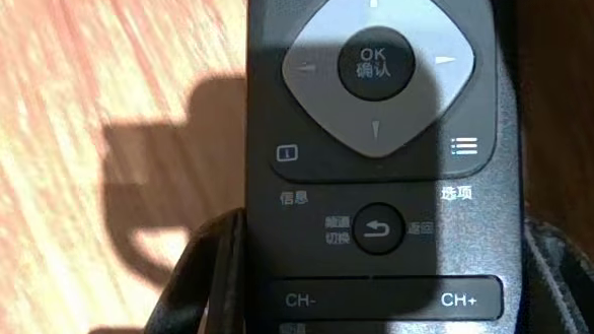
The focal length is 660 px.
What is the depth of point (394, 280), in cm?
9.1
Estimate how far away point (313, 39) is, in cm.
9.5
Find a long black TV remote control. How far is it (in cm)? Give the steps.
Position in the image: (384, 140)
Edges: (248, 250), (522, 250)
Apparent size = 522 - 248 = 274 px
True size ≈ 3.9 cm
Distance from the camera = focal length · true size / apparent size = 660 · 3.9 / 274 = 9.4 cm
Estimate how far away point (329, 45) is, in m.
0.094
